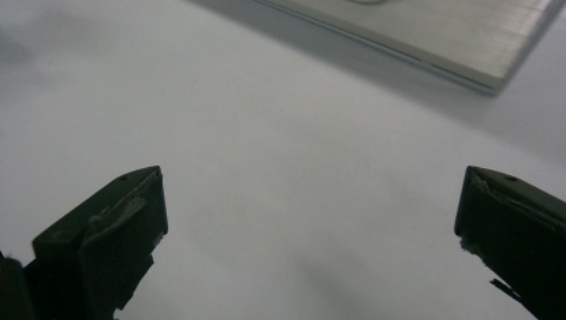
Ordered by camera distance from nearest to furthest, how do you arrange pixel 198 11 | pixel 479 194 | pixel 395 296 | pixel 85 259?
pixel 85 259
pixel 479 194
pixel 395 296
pixel 198 11

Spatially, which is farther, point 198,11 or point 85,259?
point 198,11

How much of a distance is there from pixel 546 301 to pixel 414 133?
0.526 feet

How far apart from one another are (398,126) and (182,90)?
17.5 cm

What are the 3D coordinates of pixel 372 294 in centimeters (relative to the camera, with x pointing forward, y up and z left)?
(15.3, -6.9, -4.6)

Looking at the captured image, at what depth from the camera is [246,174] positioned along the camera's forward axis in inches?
7.81

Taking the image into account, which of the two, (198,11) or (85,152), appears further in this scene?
(198,11)

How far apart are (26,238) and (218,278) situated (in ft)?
0.397

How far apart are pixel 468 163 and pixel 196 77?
0.222 metres

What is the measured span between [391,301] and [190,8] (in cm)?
33.8

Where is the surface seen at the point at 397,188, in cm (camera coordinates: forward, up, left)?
(18.8, -1.8, -7.2)

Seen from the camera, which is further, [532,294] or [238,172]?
[238,172]

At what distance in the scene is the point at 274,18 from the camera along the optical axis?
309 mm

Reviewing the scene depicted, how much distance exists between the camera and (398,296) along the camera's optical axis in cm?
15.1

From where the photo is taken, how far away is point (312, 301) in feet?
0.498

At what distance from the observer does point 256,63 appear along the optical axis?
267 mm

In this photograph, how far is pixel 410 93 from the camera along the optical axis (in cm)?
23.6

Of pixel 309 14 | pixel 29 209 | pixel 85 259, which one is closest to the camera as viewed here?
pixel 85 259

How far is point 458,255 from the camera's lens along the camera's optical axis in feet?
0.531

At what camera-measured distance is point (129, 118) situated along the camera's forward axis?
23.3cm

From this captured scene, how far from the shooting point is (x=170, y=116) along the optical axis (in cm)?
23.2

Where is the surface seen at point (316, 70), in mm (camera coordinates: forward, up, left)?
(258, 78, -29)

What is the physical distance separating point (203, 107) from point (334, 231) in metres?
0.141
